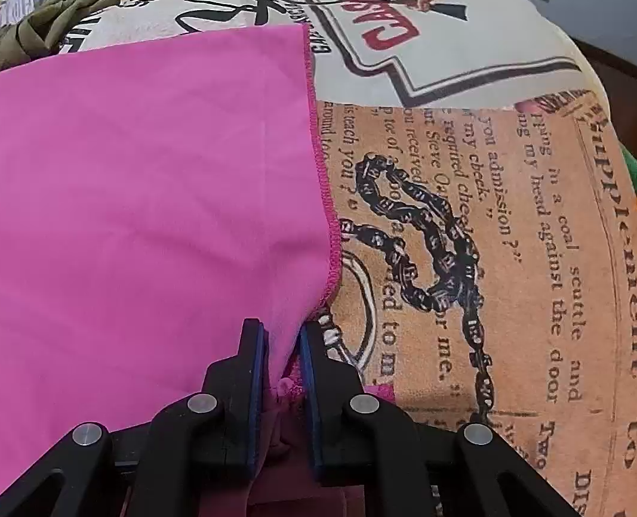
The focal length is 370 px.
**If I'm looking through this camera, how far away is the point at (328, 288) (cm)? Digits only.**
12.8

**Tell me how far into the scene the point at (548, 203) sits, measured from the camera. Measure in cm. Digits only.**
15.5

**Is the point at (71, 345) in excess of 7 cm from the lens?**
Yes

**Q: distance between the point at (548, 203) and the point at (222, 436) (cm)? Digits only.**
17.1

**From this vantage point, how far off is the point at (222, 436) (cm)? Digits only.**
6.8

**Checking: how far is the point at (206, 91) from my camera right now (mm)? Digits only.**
167

